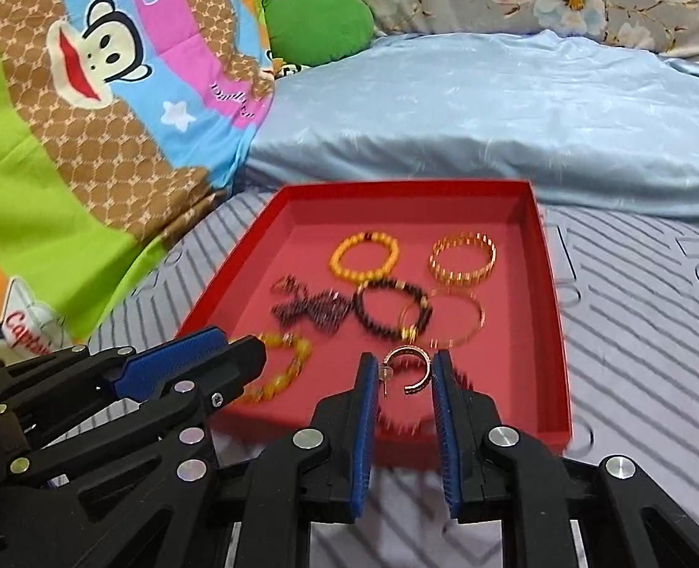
I wonder if the point at (x=116, y=323) is further away from the camera than the point at (x=305, y=34). no
How far off is the point at (x=624, y=130) from whoever took this picture? 38.9 centimetres
Length of the straight line joining the point at (x=305, y=34) and the point at (x=284, y=96)? 35.3 centimetres
distance camera the point at (x=529, y=105) 47.6 centimetres
Please give distance of the point at (x=529, y=105) from the point at (x=624, y=130). 14.8 centimetres
Judge whether the point at (x=413, y=428) lies more than 9 centimetres away from the camera. yes
